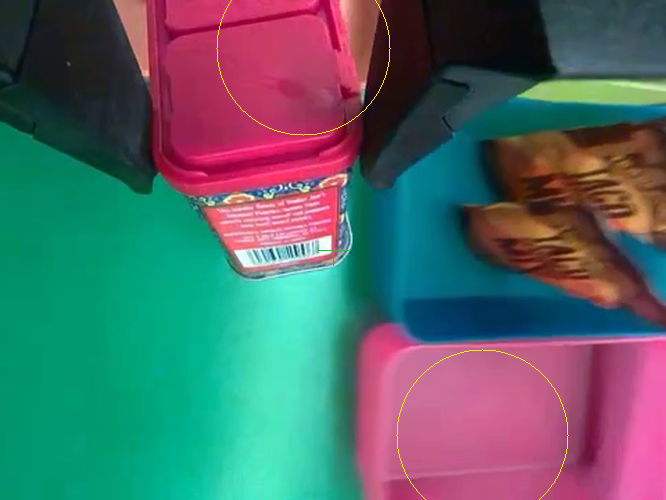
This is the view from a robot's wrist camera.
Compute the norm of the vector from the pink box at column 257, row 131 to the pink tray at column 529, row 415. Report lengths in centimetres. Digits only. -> 31.9
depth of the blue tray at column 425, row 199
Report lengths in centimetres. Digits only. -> 29.4
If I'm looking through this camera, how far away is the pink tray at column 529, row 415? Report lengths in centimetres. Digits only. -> 33.2
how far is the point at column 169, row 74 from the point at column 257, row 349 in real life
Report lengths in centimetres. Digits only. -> 21.6
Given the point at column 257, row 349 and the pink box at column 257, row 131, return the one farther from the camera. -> point at column 257, row 349
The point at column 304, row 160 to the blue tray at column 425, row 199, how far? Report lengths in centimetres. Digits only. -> 21.0
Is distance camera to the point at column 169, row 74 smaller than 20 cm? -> yep
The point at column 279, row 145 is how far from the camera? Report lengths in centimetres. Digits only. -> 9.3
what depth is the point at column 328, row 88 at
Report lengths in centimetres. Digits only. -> 9.6
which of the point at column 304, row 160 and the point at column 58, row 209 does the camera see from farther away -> point at column 58, row 209
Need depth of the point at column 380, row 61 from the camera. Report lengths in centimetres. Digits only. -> 8.5
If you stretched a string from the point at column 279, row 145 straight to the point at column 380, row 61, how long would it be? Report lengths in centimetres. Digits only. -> 2.6
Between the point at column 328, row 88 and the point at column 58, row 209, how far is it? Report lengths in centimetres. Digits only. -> 22.3
